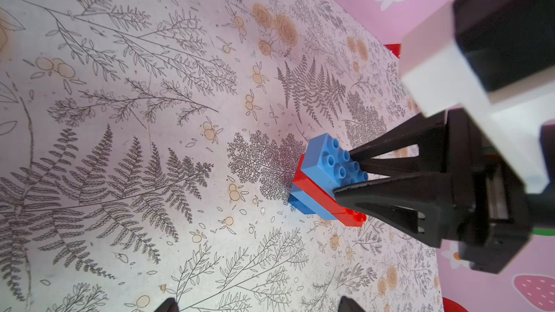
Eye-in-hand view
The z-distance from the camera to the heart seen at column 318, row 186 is 190 millimetres.
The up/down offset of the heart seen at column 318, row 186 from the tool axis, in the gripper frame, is 2 millimetres up.
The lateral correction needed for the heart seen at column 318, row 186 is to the right.
